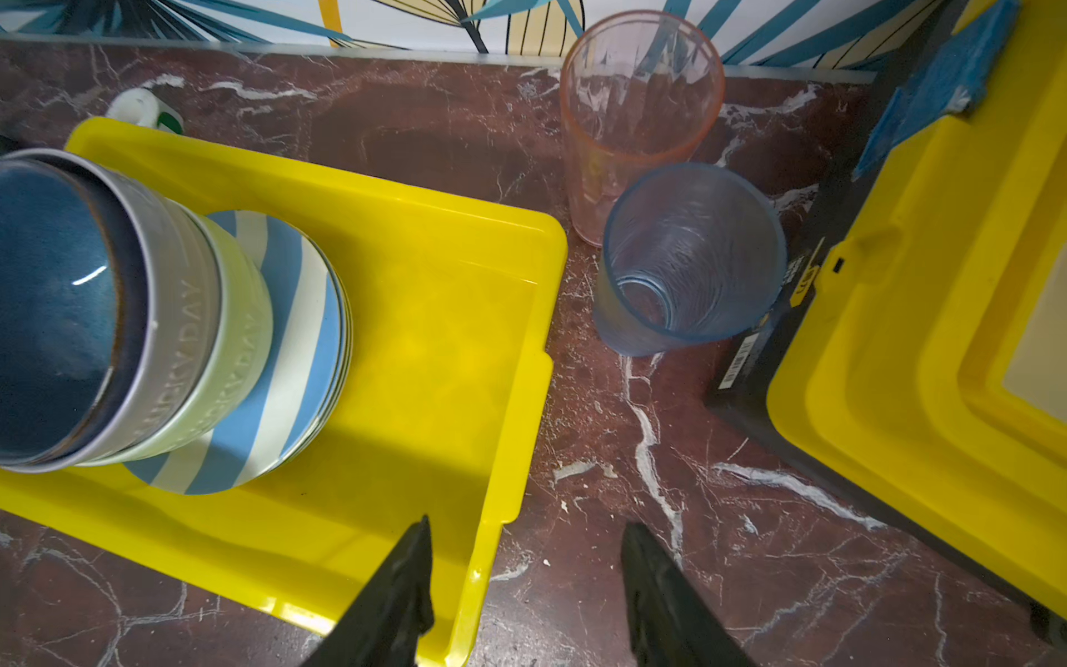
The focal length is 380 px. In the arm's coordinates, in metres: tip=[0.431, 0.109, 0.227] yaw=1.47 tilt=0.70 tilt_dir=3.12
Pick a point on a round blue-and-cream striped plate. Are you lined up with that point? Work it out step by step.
Round blue-and-cream striped plate: at (279, 418)
Where the gripper would land if lowered straight down: (537, 459)
Gap right in the image ≈ -0.187 m
Gap up in the image ≈ 0.030 m
Image right, in the arm's axes = (cos(yaw), sin(yaw)) = (cos(1.47), sin(1.47)) = (0.101, 0.995)
Image up, in the arm's axes = (-sin(yaw), cos(yaw)) = (-0.995, 0.101)
Move = gap right × image right + gap up × image up = -0.187 × (0.101, 0.995) + 0.030 × (-0.995, 0.101) = (-0.049, -0.183) m
Goal = tip + move = (0.431, 0.109) + (-0.049, -0.183) = (0.382, -0.074) m
Distance to move = √((-0.049)² + (-0.183)²) = 0.189 m
Lined up (within 0.02 m)? 0.189 ≥ 0.02, so no
